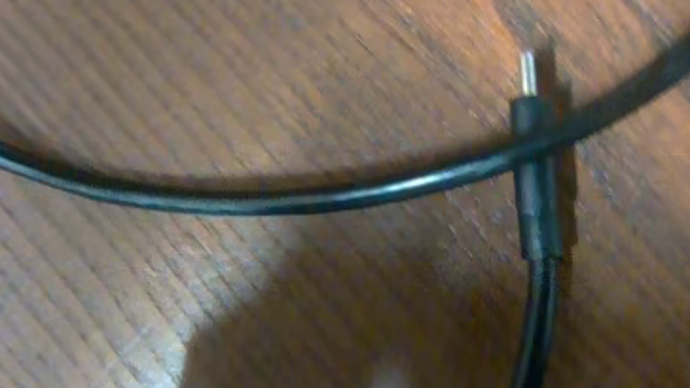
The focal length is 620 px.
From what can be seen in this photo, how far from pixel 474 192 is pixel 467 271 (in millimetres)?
13

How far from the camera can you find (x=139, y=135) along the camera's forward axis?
11.5 centimetres

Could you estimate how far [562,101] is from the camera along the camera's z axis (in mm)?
99

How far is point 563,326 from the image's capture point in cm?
9.6

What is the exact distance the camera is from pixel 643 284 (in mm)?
93

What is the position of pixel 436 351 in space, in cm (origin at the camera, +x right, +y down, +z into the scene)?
(1.5, 2.6, 10.0)

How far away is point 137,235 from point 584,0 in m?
0.09

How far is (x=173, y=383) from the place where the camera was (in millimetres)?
110

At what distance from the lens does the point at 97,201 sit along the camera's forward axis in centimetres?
11.6

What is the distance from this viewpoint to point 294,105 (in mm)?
109

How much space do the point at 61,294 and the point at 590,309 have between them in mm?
93

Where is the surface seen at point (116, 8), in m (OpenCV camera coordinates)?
(-0.041, -0.033, 0.118)

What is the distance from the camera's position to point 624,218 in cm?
9.5

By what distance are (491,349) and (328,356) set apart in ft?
0.09

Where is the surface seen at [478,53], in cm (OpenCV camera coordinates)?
(2.2, -2.3, 10.2)

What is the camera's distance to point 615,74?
0.10 m

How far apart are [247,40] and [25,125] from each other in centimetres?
4.5
